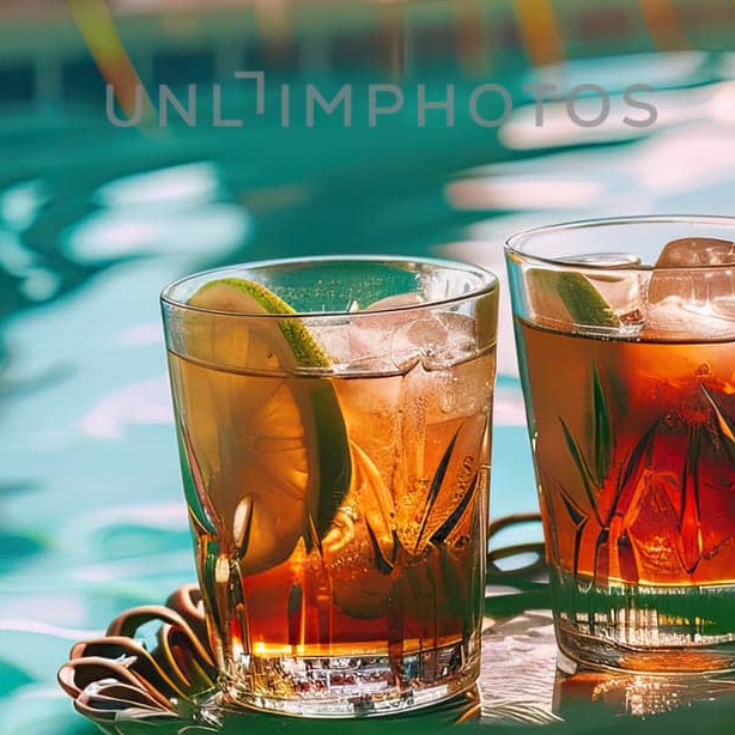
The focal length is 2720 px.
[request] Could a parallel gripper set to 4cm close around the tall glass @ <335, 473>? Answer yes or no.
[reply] no
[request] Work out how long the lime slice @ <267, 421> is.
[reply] I'd say 6.7cm.
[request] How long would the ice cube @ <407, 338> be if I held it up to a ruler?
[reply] Somewhere around 3.3cm.
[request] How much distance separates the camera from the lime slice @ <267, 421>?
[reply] Close to 64.7cm.
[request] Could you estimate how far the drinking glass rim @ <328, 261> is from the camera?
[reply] It's roughly 70.0cm from the lens.
